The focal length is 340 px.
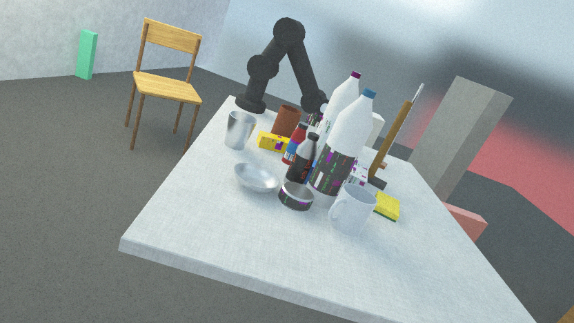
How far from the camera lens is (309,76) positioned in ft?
4.512

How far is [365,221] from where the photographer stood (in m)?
0.797

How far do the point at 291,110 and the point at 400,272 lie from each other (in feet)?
2.231

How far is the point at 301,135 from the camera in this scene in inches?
39.25

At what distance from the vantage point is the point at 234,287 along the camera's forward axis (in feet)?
5.476

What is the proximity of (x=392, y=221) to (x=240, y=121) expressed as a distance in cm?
50.7

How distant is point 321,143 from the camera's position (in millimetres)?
1136

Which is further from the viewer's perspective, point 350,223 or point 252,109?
point 252,109

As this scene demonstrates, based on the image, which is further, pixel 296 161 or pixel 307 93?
pixel 307 93

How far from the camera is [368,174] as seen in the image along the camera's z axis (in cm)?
115.8

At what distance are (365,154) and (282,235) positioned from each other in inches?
32.18

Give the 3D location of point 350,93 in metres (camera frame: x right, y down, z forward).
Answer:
(0.199, -0.215, 1.071)

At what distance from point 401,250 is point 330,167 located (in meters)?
0.267

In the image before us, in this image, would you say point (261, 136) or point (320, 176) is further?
point (261, 136)

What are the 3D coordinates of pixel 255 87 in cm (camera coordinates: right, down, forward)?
(-12.3, -29.2, 133.6)

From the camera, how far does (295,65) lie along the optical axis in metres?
1.339

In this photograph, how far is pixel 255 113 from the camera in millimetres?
1364
